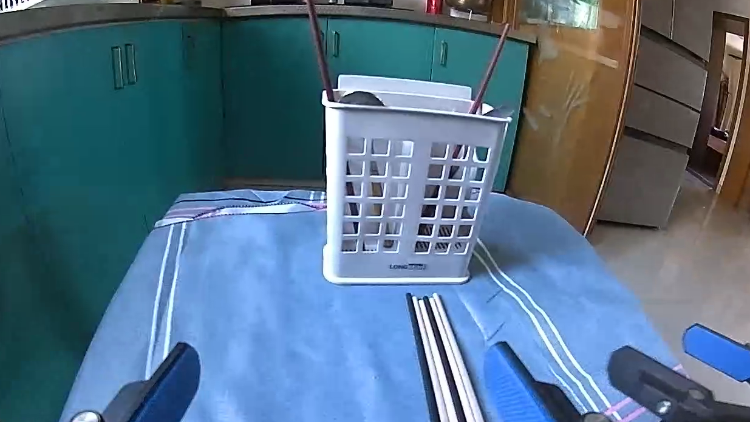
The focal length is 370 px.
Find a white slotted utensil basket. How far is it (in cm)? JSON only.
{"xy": [412, 196], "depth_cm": 28.7}
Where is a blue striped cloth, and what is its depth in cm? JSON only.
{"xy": [281, 342], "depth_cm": 27.0}
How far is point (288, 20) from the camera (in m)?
1.247
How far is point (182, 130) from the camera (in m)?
1.051
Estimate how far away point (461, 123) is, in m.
0.253
